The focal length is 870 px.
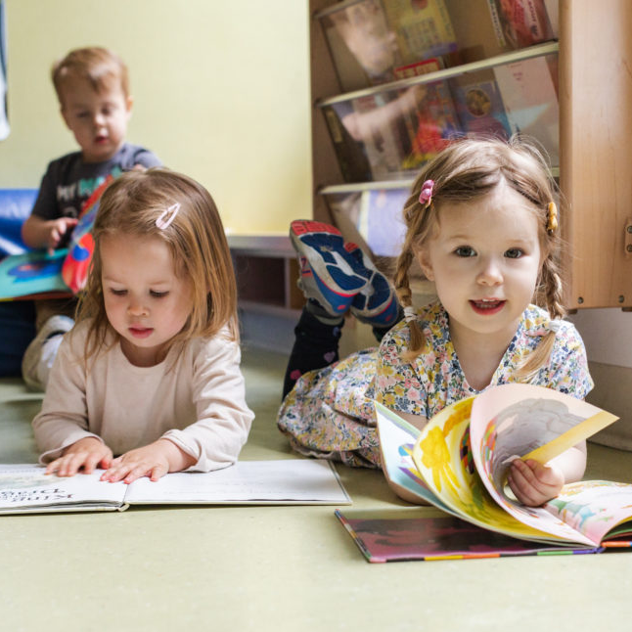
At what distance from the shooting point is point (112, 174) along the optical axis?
8.95 ft

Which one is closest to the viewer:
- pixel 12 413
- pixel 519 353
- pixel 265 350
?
pixel 519 353

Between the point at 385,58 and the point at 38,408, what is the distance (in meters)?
1.22

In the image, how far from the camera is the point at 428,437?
102 centimetres

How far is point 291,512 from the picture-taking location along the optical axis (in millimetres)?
1160

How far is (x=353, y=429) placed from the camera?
4.71 feet

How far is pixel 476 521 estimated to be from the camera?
967mm

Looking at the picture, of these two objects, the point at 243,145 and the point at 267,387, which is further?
the point at 243,145

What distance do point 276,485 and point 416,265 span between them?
90cm

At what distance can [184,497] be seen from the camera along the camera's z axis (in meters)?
1.18

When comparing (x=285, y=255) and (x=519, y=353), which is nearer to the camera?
(x=519, y=353)

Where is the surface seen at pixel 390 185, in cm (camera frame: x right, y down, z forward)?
(19, -32, 217)

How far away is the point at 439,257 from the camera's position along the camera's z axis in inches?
48.7

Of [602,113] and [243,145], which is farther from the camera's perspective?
[243,145]

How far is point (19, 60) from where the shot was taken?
3.34 meters

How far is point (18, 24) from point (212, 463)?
257 cm

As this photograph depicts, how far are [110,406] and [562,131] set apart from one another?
0.89 m

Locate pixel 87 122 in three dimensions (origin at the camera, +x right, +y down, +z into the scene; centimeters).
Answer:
(-72, -61, 275)

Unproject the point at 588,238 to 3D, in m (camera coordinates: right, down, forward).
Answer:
(0.47, -0.13, 1.50)

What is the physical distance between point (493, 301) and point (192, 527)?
509 millimetres

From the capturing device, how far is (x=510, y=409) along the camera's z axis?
1048 millimetres

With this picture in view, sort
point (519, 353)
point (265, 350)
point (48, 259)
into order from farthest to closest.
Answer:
1. point (265, 350)
2. point (48, 259)
3. point (519, 353)

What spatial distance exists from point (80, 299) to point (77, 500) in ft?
1.57
